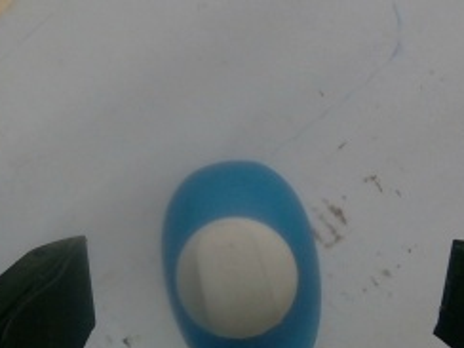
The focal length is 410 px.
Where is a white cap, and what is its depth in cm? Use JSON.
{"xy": [234, 278], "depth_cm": 10.9}
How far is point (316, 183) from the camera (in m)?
0.290
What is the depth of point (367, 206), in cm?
28.9
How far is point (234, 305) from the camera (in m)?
0.109
